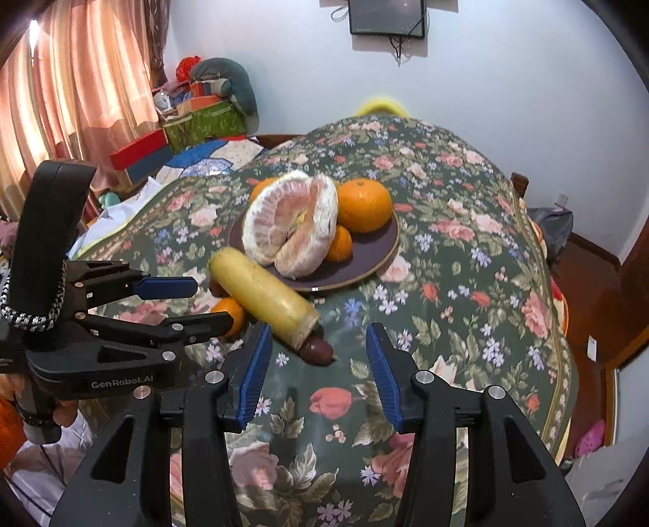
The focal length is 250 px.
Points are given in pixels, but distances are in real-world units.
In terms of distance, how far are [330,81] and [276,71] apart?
0.388 metres

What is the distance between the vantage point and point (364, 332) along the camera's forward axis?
0.197 m

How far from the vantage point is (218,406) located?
6.4 centimetres

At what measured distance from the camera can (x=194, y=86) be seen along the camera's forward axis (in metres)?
1.227

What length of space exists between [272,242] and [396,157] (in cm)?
34.2

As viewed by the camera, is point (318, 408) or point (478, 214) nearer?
point (318, 408)

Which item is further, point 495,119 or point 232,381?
point 495,119

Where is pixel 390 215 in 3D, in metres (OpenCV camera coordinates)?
(0.081, -0.059, 0.266)

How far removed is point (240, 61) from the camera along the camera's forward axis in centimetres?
124.5

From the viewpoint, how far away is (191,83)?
1270 millimetres

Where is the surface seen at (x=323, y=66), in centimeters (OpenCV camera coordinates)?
(3.6, -120.1, 113.1)

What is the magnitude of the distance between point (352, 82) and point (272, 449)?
1588mm

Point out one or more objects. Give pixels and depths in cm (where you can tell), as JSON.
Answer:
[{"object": "yellow cut stalk", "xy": [264, 298], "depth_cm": 18.2}, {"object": "brown plate", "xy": [375, 253], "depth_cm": 24.9}, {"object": "loose small orange", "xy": [237, 324]}, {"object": "pink curtain", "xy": [61, 101]}]

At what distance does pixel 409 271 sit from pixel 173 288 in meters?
0.217

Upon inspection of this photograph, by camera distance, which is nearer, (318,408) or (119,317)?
(318,408)

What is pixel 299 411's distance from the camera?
15.4cm

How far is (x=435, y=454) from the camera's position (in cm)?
4.4

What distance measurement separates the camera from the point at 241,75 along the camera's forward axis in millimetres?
1236
